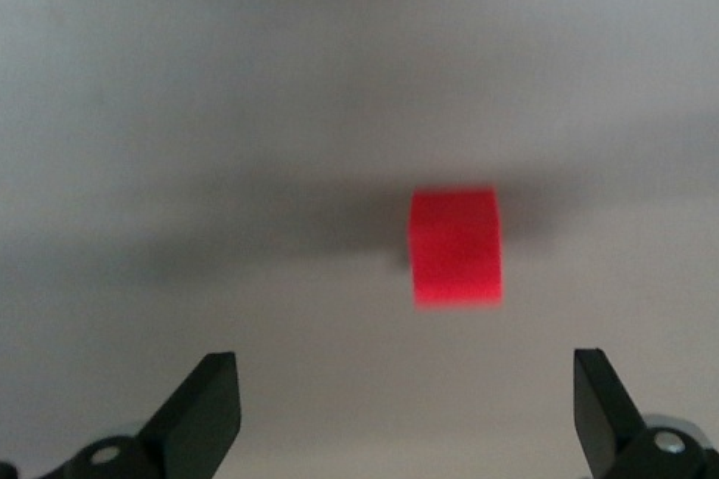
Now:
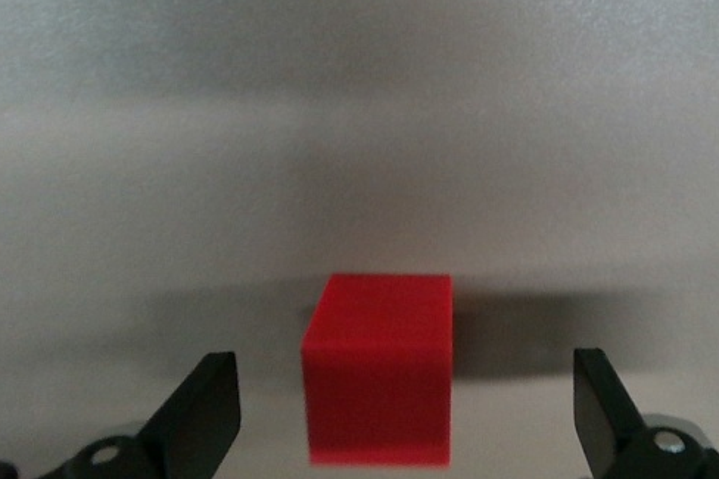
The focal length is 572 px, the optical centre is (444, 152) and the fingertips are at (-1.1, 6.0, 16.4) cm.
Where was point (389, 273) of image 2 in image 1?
[443, 186]
